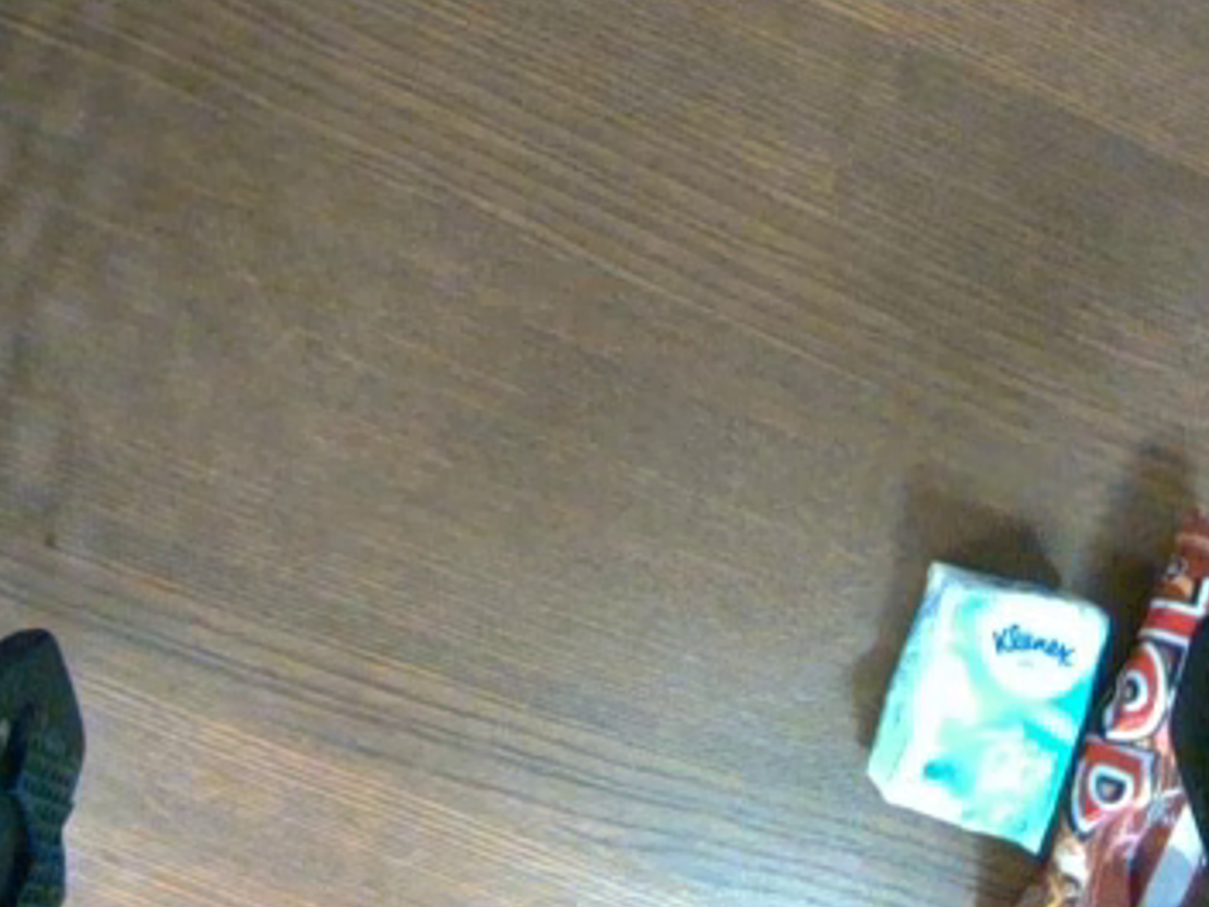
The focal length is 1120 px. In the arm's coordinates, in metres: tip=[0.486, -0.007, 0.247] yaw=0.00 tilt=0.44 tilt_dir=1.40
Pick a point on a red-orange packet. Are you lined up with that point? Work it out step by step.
Red-orange packet: at (1107, 826)
Where the gripper would land: (569, 386)
Offset right in the picture ≈ 0.163 m
Offset up in the picture ≈ -0.132 m
Picture right, in the arm's axes = (cos(yaw), sin(yaw)) = (cos(0.00), sin(0.00)) = (1.000, 0.000)
Picture up, in the arm's axes = (-sin(yaw), cos(yaw)) = (0.000, 1.000)
Move = offset right × picture right + offset up × picture up = 0.163 × (1.000, 0.000) + (-0.132) × (0.000, 1.000) = (0.163, -0.132) m
New position = tip + move = (0.486, -0.007) + (0.163, -0.132) = (0.649, -0.139) m
Length of the move = √(0.163² + (-0.132)²) = 0.210 m
Lined up (within 0.02 m)? 0.210 ≥ 0.02, so no
